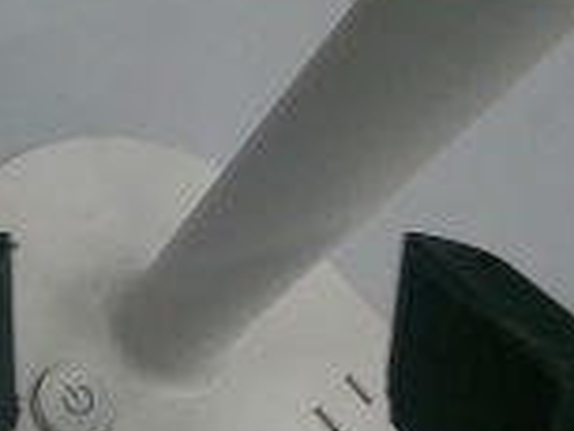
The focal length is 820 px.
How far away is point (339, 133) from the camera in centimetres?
11.2

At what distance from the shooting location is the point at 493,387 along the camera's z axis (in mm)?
85

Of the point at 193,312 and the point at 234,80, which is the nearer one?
the point at 193,312

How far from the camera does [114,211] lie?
176 millimetres

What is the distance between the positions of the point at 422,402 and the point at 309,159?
3.7 cm

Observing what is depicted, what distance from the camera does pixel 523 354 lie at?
80mm

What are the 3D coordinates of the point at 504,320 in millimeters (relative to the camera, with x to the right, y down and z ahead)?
(21, 10, 84)

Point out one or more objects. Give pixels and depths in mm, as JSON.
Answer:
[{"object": "lamp stem", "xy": [275, 189], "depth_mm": 122}, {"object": "power button", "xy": [76, 406], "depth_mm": 146}]

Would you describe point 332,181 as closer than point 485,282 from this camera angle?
No

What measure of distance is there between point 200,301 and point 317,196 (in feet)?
0.116

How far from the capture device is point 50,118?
0.223m

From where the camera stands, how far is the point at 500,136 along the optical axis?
1.078 feet

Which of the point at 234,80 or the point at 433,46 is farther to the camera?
the point at 234,80

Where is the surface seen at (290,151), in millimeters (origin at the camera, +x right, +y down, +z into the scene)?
(0, -9, 118)

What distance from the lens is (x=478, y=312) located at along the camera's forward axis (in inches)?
3.44

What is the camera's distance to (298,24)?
12.01 inches

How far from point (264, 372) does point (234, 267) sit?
0.045m
